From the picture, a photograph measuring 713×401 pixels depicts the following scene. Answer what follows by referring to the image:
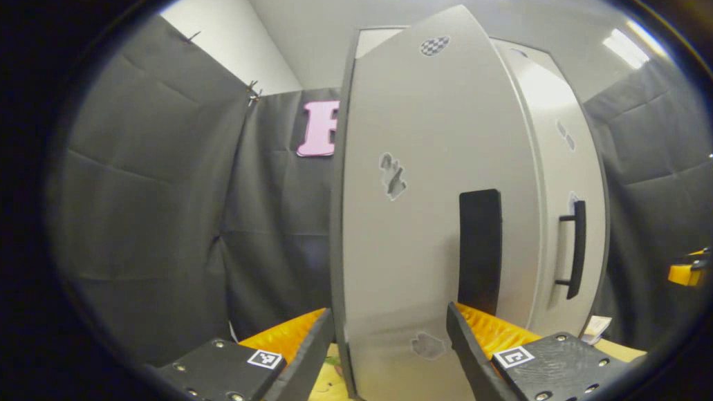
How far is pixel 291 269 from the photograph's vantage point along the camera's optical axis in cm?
97.9

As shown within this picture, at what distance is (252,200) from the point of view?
3.457 feet

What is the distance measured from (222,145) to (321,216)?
2.351ft

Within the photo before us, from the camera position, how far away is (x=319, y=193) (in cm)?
106.4

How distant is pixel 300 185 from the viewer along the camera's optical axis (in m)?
1.076

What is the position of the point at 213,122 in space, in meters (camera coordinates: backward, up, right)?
(-0.939, 0.458, -0.788)

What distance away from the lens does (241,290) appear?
3.049 feet

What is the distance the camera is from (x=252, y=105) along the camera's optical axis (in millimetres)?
1196

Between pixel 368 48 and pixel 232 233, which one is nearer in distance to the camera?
pixel 368 48

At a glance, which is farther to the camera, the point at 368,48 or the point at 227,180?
the point at 227,180

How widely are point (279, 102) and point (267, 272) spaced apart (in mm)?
1102

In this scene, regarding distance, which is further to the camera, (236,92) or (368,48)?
(236,92)

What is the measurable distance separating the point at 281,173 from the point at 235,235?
433mm

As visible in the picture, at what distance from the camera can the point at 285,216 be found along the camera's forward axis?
41.00 inches

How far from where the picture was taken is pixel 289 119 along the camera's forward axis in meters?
1.170

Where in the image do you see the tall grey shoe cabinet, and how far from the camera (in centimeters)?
(375, 36), 43.0 centimeters

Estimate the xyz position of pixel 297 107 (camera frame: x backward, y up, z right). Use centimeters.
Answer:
(-119.0, 62.3, -37.4)

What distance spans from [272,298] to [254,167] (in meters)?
0.762
